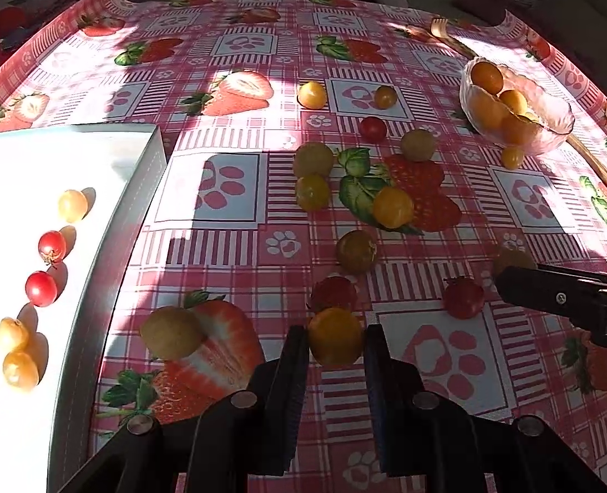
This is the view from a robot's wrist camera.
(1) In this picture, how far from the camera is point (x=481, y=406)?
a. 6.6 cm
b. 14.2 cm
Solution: b
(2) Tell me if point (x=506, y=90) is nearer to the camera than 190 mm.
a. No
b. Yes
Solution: a
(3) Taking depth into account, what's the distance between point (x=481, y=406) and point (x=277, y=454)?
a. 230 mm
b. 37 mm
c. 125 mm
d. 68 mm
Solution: c
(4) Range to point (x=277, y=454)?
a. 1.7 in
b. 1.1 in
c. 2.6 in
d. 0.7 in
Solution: c
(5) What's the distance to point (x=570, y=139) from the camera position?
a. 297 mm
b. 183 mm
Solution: a
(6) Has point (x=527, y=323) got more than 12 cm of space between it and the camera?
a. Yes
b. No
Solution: a
